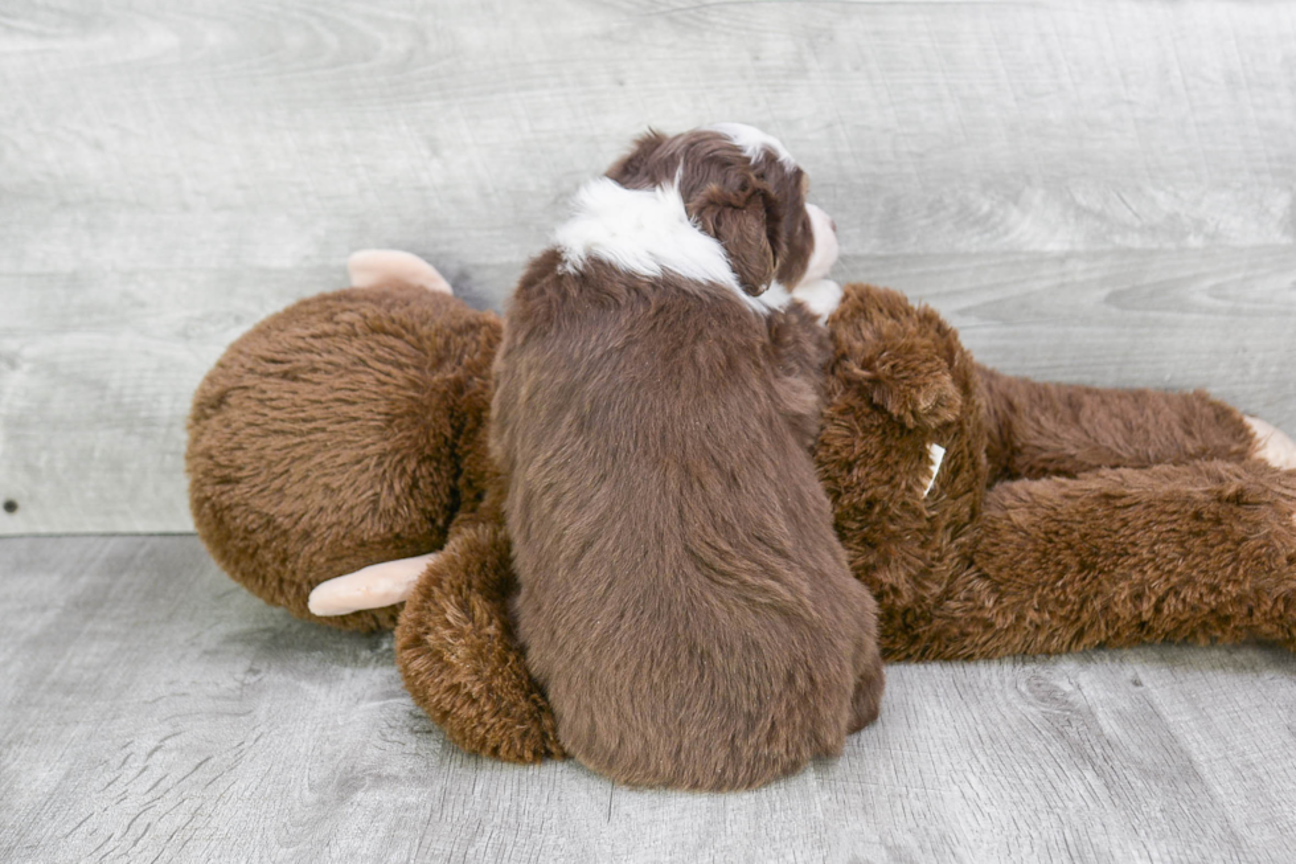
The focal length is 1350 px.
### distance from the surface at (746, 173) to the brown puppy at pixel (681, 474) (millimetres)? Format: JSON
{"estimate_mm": 147}

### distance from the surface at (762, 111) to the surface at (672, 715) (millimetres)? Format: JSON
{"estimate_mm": 367}

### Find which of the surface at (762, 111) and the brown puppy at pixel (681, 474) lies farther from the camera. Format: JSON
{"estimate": "surface at (762, 111)"}

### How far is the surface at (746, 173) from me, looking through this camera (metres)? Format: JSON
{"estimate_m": 0.630}

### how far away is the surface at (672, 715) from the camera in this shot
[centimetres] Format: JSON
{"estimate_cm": 58.6}

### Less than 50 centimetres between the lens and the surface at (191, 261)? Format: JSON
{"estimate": false}

